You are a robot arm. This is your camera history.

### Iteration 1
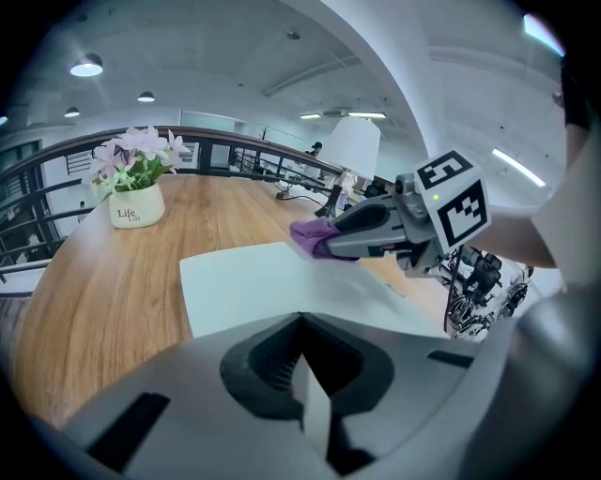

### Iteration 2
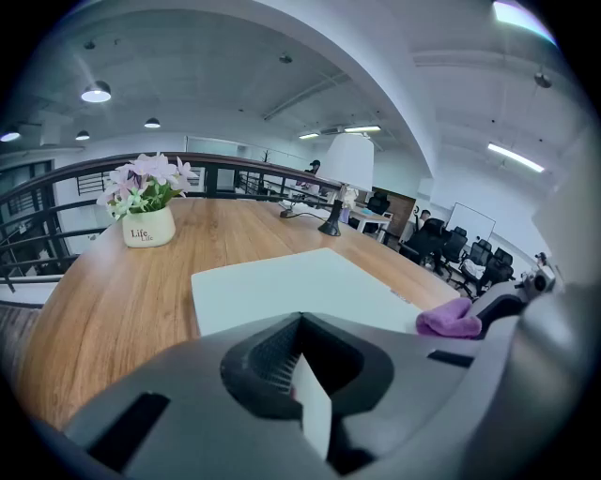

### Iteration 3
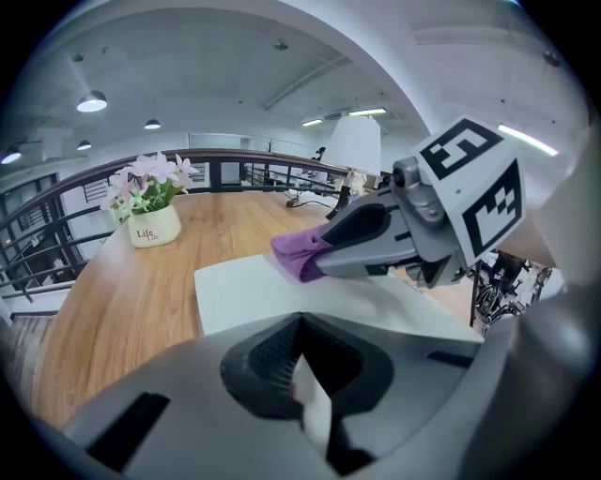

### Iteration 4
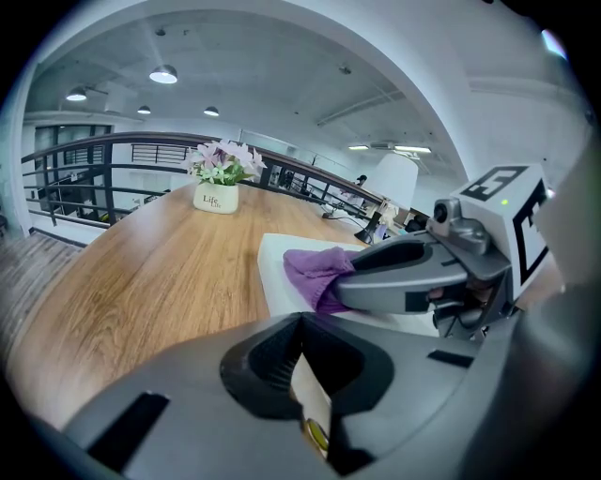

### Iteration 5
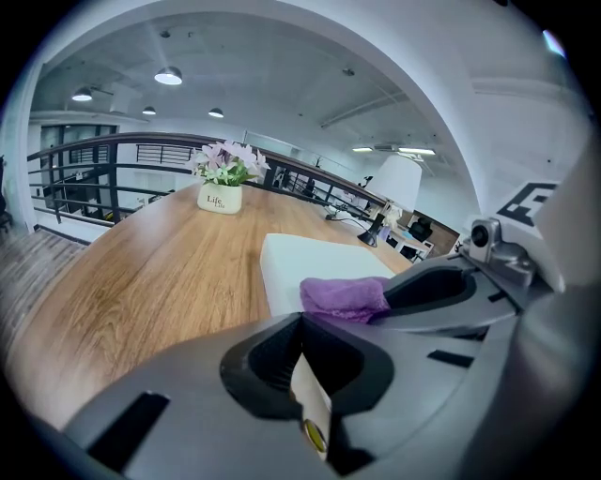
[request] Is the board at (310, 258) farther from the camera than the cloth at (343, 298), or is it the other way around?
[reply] the board
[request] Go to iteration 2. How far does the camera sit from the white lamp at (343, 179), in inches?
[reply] 16.6 inches
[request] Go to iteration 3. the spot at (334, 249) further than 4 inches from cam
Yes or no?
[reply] yes
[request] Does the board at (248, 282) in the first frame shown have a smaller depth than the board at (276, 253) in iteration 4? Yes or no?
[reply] yes
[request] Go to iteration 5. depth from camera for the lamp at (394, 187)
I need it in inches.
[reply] 17.1 inches
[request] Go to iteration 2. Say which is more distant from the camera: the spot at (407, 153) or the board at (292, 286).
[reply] the spot at (407, 153)
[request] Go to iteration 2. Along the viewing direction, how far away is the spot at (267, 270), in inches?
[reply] 7.1 inches
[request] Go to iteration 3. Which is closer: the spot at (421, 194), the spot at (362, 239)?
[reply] the spot at (421, 194)
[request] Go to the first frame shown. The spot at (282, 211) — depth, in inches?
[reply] 19.1 inches
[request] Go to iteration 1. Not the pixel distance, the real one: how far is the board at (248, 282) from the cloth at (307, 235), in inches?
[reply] 4.0 inches
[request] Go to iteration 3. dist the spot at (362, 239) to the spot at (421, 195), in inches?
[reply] 2.4 inches
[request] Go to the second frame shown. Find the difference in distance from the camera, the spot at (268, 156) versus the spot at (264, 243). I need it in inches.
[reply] 184.4 inches
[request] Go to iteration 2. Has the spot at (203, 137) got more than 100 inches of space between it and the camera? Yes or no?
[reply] yes
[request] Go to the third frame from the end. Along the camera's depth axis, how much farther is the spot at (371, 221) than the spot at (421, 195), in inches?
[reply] 2.5 inches
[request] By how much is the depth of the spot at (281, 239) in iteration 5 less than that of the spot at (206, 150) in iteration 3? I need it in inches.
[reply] 16.1 inches
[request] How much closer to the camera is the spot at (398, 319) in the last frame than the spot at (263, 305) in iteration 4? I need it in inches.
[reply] 4.0 inches
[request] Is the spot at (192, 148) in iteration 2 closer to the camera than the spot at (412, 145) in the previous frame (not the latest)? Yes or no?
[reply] no
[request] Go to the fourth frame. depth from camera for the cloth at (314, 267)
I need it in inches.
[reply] 4.9 inches
